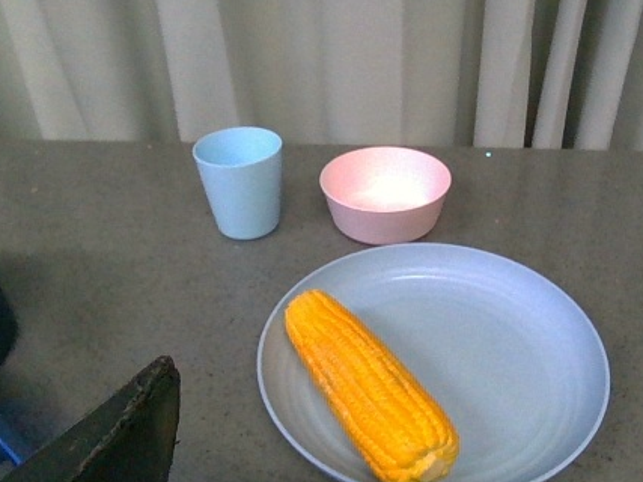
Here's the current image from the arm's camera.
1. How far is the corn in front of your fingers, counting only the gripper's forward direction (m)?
Approx. 0.152 m
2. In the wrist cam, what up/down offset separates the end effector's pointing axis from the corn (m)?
0.176 m down
